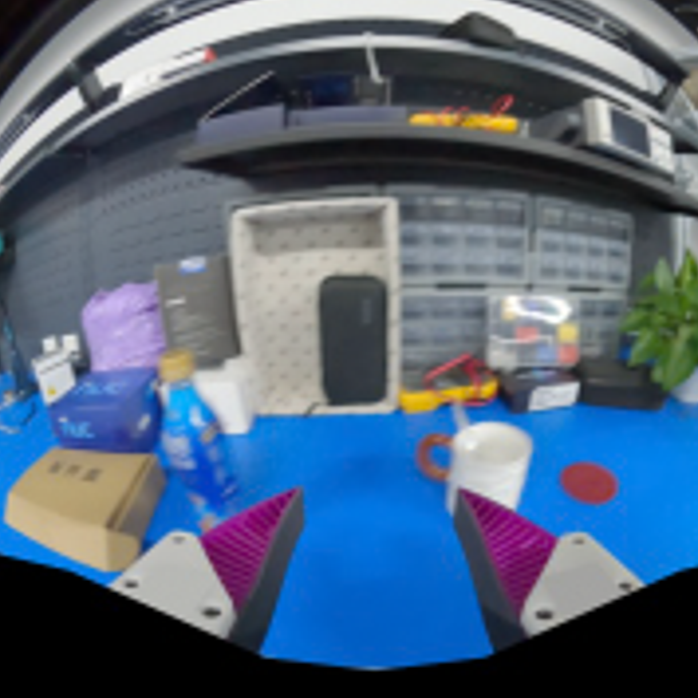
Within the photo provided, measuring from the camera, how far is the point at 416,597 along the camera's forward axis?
0.836 feet

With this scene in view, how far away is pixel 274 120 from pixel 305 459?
1.696ft

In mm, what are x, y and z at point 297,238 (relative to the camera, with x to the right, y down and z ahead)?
(-90, -189, 568)

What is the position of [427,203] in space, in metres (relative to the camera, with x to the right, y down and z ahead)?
(0.134, -0.257, 0.555)

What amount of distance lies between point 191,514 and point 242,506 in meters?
0.073

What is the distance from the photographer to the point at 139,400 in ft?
1.588

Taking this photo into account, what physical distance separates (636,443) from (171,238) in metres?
1.069

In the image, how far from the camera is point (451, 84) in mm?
583

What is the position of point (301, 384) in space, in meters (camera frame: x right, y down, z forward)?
(-0.092, 0.068, 0.658)

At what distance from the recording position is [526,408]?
0.536 metres

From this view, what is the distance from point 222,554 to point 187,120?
36.05 inches

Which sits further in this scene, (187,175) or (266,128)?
(187,175)

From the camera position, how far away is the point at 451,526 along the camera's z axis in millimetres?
336

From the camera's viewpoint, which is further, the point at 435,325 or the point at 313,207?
the point at 435,325

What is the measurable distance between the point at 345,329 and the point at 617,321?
0.625 meters

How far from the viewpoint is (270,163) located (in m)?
0.580

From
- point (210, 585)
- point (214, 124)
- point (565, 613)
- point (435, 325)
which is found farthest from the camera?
point (435, 325)

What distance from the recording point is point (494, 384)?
0.573 m

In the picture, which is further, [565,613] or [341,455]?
[341,455]

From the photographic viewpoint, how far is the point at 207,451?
27.3 centimetres

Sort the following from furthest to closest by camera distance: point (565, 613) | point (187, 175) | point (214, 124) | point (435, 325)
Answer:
point (187, 175), point (435, 325), point (214, 124), point (565, 613)

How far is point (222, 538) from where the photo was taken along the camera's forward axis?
100 mm

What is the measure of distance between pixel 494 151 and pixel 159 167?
2.509ft
